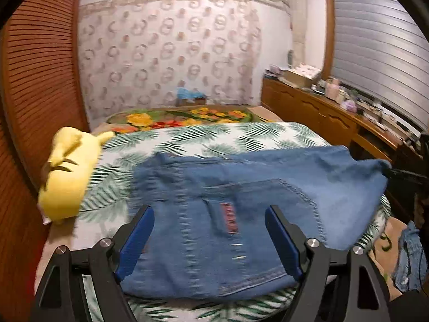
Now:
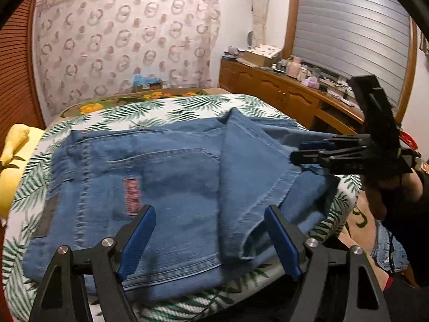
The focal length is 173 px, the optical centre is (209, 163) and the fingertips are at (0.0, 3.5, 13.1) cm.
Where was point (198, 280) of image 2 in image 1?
[283, 281]
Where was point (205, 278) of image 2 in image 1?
[286, 279]
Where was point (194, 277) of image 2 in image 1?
[279, 279]
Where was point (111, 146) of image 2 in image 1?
[203, 172]
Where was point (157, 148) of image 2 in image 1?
[245, 179]
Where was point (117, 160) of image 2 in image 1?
[211, 186]
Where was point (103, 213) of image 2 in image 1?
[206, 232]
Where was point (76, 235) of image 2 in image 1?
[185, 251]
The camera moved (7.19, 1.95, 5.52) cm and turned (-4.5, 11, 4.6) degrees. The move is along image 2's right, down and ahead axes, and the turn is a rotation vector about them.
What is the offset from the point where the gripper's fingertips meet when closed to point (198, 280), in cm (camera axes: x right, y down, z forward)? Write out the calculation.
Same point in image 1: (283, 281)
Lens distortion: too large to triangulate
Depth by eye ≈ 12.0 cm
Right of the camera ≈ -0.9 cm
Down from the camera ≈ 9.7 cm
From the fingertips = (right, down, depth) − fingertips = (-0.9, 9.7, 12.0) − (0.0, 3.5, 13.1) = (-0.9, 6.2, -1.1) cm
Between the fingers? no
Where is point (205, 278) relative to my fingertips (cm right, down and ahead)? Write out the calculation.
Same point in image 1: (286, 279)
Lens distortion: too large to triangulate
Depth by eye ≈ 12.3 cm
Right of the camera ≈ -0.3 cm
Down from the camera ≈ 9.6 cm
From the fingertips = (right, down, depth) − fingertips = (-0.3, 9.6, 12.3) − (0.0, 3.5, 13.1) = (-0.3, 6.1, -0.8) cm
Between the fingers? no
